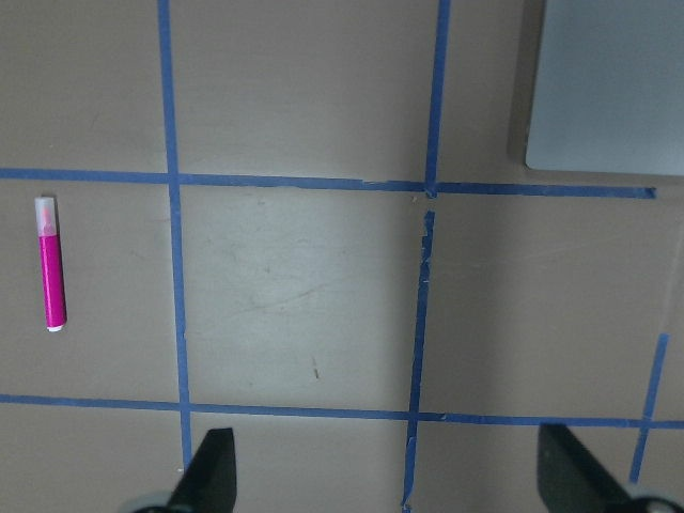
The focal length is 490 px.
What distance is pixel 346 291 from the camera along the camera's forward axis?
478 millimetres

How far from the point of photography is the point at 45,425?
52.3 centimetres

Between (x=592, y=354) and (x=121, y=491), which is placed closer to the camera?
(x=592, y=354)

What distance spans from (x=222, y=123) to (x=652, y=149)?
0.380 metres

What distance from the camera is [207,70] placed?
0.434m

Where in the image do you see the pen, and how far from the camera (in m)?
(49, 264), 0.470 m

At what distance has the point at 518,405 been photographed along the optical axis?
0.502 m

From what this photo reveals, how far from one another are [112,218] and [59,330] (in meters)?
0.133

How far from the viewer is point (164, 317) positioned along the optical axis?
1.609 ft

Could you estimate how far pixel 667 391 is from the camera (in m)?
0.496

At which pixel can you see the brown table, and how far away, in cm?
(300, 290), 47.9 cm

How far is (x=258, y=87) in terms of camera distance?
43.6 centimetres

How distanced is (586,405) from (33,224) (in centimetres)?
57.3

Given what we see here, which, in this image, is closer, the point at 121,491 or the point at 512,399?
the point at 512,399

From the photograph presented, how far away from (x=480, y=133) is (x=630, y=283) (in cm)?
20.5

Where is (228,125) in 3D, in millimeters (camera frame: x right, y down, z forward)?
(-107, -117, 445)

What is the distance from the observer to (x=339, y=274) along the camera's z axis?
1.556ft

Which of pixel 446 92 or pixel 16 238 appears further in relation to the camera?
pixel 16 238

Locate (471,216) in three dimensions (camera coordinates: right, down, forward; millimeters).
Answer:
(116, -36, 458)

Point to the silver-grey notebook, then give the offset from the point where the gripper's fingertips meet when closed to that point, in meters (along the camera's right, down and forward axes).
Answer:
(609, 87), offset (0.212, -0.202, 0.259)
